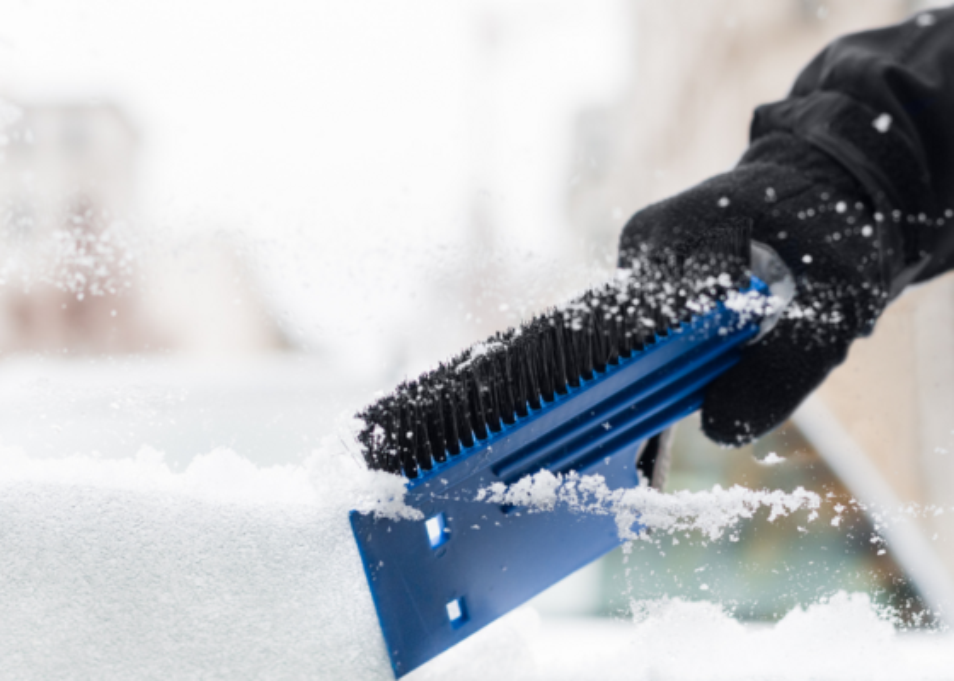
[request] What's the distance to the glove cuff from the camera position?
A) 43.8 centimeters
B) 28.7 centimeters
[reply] A) 43.8 centimeters
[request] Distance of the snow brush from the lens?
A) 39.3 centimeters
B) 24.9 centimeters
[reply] A) 39.3 centimeters
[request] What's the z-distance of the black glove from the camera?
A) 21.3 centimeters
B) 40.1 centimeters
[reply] B) 40.1 centimeters
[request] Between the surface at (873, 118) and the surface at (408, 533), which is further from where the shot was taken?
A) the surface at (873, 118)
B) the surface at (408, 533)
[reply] A) the surface at (873, 118)
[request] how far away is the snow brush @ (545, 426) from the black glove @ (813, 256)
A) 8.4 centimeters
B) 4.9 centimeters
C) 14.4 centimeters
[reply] C) 14.4 centimeters
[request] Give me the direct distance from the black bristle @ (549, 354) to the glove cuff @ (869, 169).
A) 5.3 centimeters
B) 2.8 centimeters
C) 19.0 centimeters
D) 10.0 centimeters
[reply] C) 19.0 centimeters
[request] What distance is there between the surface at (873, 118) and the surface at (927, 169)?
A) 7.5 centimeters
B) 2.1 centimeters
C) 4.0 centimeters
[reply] C) 4.0 centimeters
